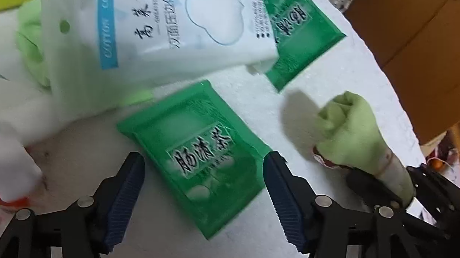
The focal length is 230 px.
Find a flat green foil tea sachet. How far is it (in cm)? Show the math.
Location: (199, 155)
Endpoints: (163, 99), (247, 205)
Size in the image = sqrt((247 - 163)**2 + (205 - 99)**2) = 135 px
Actual size ~ 7.7 cm
Depth = focal length * actual size / size in the image = 230 * 7.7 / 135 = 13.1 cm
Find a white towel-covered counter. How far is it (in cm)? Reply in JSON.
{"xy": [333, 67], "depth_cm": 23.2}
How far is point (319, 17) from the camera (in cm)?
14.9
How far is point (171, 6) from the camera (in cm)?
11.9
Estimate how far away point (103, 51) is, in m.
0.108
